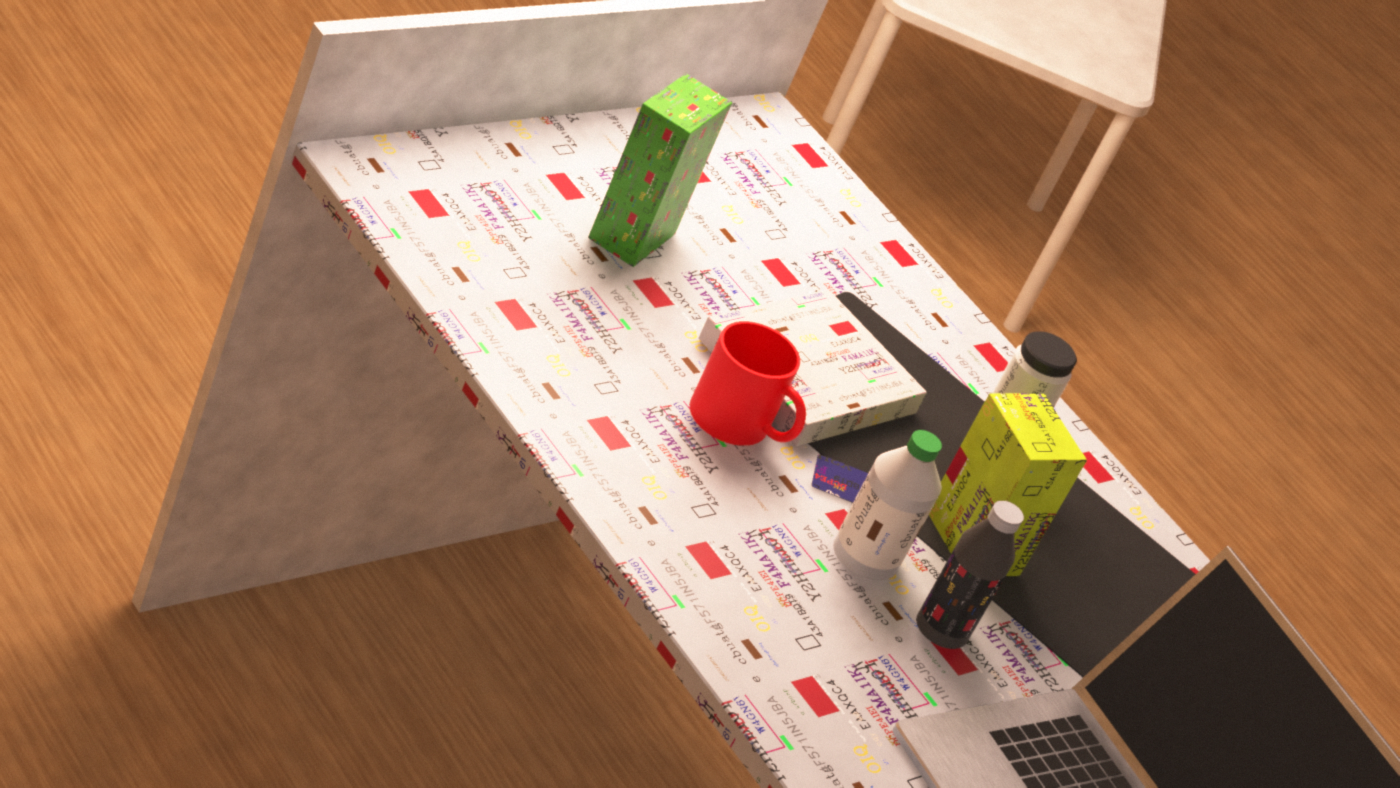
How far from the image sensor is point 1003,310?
4435mm

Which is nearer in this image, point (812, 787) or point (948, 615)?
point (812, 787)

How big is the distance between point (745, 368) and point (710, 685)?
362 mm

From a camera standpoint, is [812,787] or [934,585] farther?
[934,585]

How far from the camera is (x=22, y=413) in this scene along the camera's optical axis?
3.470m

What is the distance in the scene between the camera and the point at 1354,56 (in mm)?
5599

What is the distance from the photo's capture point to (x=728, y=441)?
2.741m

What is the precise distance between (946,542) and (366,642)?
3.044 ft

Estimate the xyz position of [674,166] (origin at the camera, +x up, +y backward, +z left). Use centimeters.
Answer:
(23.3, -283.3, 2.6)

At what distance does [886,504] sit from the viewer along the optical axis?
2606 mm

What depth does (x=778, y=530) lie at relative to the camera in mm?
2668

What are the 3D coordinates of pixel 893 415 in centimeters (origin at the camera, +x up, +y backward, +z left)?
(-2.2, -285.9, -20.0)

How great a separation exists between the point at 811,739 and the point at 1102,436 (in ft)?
6.204

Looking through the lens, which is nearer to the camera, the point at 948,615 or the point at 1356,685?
the point at 948,615

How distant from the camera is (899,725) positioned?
2499 mm

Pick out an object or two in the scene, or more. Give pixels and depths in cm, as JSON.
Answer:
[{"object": "box", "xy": [1009, 469], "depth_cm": 264.5}, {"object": "mug", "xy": [748, 385], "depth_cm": 269.8}]

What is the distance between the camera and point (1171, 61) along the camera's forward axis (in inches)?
208.66

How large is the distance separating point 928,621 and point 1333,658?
1600mm
